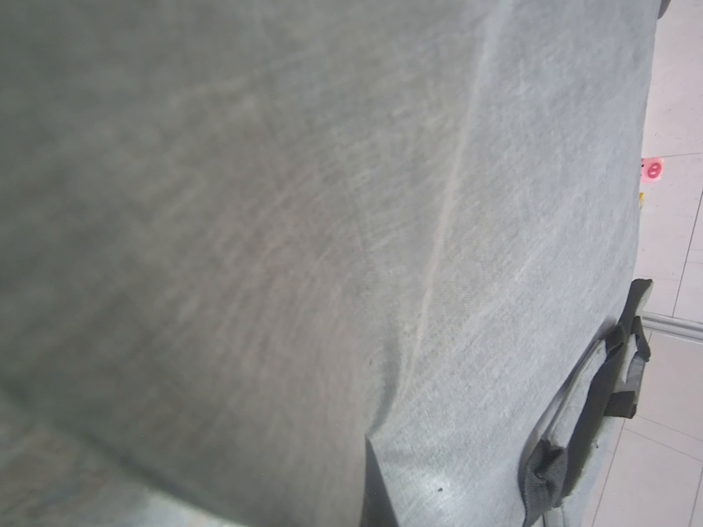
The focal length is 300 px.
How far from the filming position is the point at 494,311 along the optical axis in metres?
0.140

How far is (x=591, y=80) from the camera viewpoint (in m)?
0.151

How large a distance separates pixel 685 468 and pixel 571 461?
49.8 centimetres

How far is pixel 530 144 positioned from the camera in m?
0.125

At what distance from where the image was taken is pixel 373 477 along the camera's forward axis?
0.073 m

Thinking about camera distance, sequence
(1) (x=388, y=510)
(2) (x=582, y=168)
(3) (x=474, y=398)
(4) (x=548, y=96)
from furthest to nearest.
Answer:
(2) (x=582, y=168) → (3) (x=474, y=398) → (4) (x=548, y=96) → (1) (x=388, y=510)

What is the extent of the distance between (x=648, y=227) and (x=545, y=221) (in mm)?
633

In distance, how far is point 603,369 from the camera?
42.9 cm

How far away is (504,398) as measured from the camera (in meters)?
0.171

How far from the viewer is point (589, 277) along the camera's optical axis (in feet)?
0.766

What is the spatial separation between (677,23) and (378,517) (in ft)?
1.802

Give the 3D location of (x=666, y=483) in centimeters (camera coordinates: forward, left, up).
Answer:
(62.2, -64.7, -42.1)

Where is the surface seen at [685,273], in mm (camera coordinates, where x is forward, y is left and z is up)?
(626, -677, -19)

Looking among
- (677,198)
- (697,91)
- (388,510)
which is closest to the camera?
(388,510)

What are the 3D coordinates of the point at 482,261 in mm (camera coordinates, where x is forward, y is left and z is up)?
(122, -52, 0)

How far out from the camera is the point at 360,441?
97mm

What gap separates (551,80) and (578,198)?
0.267 ft

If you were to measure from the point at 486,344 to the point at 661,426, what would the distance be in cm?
86.5

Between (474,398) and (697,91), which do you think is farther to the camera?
(697,91)

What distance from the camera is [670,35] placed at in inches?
14.19

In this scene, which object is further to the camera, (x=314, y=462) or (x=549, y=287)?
(x=549, y=287)

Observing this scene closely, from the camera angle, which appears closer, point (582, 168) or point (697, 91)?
point (582, 168)

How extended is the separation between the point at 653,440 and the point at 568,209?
2.727 ft
